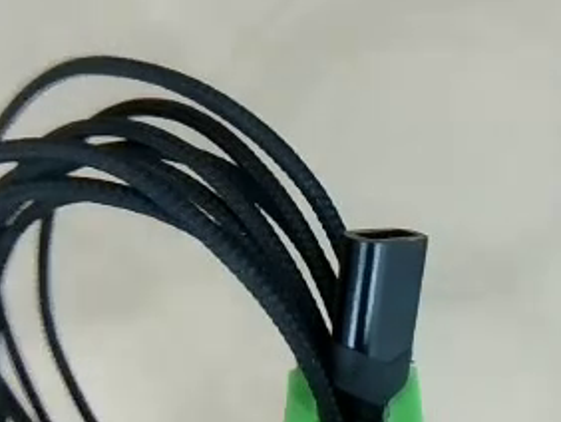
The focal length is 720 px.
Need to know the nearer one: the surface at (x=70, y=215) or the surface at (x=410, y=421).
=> The surface at (x=410, y=421)
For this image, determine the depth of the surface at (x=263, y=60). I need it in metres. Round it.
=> 0.26 meters
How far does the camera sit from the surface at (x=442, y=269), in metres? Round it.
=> 0.29 meters
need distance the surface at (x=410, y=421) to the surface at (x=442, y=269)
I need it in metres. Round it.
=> 0.18 meters
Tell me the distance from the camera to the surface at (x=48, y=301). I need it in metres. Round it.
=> 0.30 meters
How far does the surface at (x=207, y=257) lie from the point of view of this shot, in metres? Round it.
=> 0.29 meters
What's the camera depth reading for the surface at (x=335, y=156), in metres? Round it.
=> 0.28 meters
